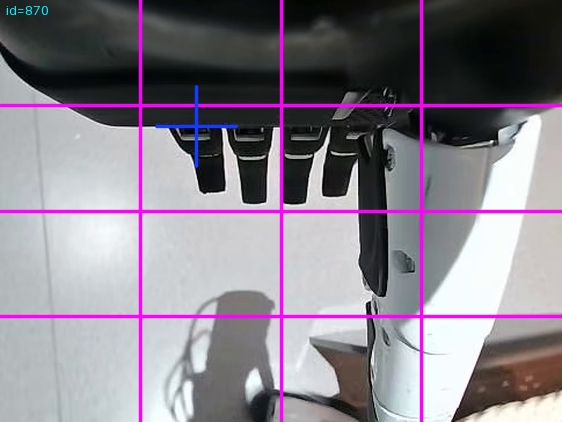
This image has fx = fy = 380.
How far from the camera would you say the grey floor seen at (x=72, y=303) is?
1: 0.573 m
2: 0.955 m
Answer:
1
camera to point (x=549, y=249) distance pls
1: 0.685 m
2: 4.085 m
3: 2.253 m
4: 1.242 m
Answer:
1
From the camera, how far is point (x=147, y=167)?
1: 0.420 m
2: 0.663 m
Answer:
2
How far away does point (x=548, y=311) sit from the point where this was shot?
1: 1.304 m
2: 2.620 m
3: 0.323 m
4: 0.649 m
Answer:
4
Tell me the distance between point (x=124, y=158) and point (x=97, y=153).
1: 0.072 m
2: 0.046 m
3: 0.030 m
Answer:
2
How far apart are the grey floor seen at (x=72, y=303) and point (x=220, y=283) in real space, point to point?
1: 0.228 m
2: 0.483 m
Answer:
1
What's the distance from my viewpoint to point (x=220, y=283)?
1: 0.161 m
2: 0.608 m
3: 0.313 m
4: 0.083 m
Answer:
2
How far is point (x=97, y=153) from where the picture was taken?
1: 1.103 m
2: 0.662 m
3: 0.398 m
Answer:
2
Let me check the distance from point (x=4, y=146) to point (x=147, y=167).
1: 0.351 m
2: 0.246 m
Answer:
2
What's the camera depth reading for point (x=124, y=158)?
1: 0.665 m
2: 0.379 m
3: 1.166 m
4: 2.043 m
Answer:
1
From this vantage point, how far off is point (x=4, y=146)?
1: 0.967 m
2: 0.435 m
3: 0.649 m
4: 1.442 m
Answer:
3
